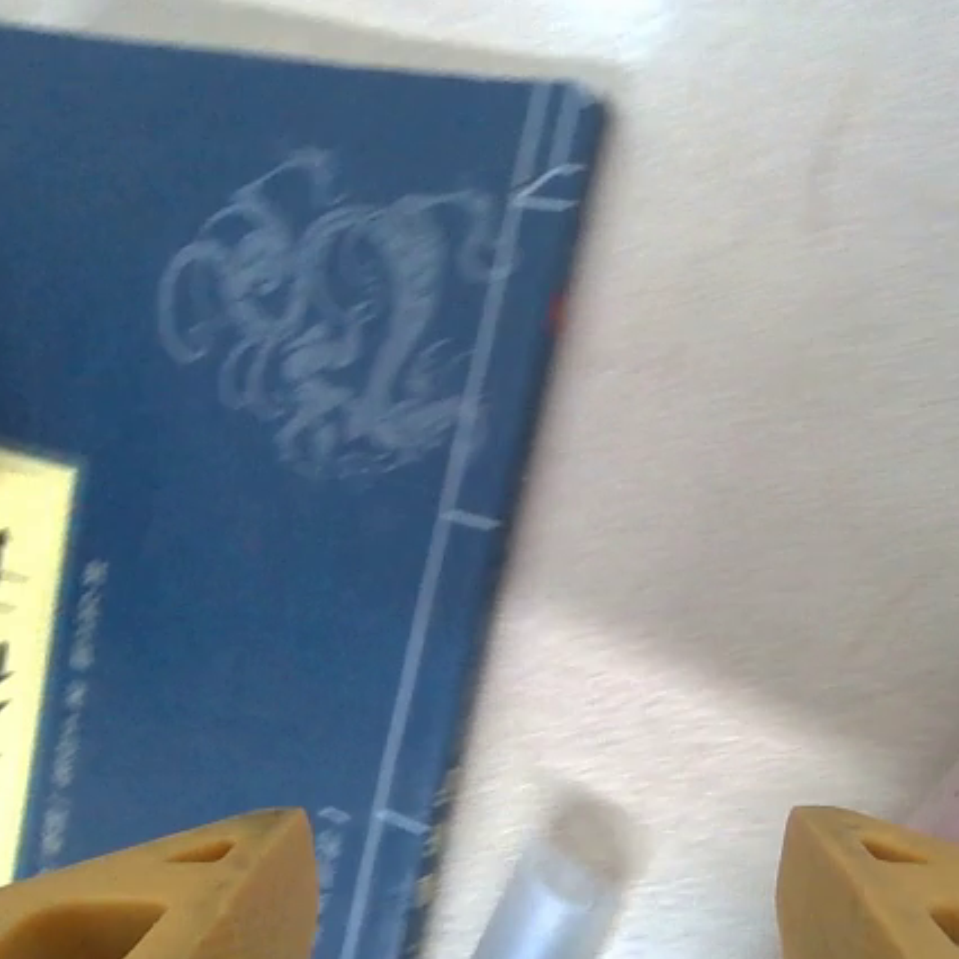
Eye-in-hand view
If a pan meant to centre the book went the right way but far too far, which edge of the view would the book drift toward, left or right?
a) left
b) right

b

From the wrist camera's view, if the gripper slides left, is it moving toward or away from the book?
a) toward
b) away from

a

